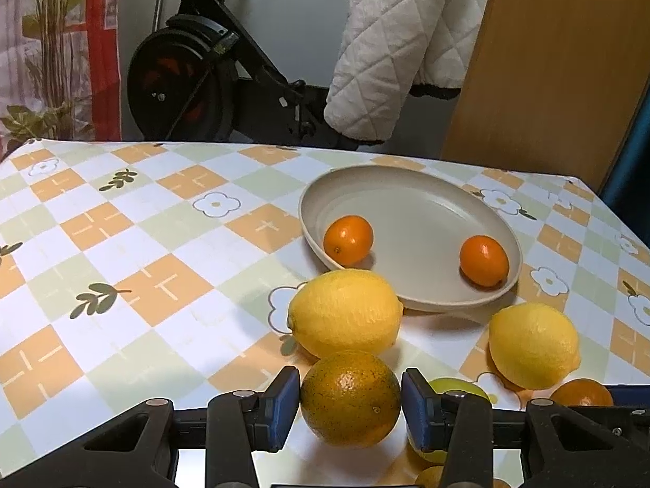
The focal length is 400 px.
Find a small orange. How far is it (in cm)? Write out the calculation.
Pixel: (484, 262)
Edges: (484, 236), (484, 287)
Size in the image = 287 − 236 = 51 px
Physical size ≈ 4.1 cm
Depth = focal length × physical size ÷ size in the image = 400 × 4.1 ÷ 51 = 32.2 cm
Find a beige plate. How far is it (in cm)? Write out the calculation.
Pixel: (420, 217)
Edges: (308, 184), (511, 286)
Size in the image = √((511 − 308)² + (286 − 184)²) = 227 px
Physical size ≈ 19.6 cm
Depth = focal length × physical size ÷ size in the image = 400 × 19.6 ÷ 227 = 34.5 cm
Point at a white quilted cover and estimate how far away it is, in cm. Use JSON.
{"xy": [417, 0], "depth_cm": 61.4}
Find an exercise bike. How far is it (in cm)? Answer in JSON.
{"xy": [188, 93], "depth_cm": 105.8}
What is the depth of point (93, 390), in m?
0.191
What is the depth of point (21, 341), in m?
0.197
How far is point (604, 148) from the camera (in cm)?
57.2
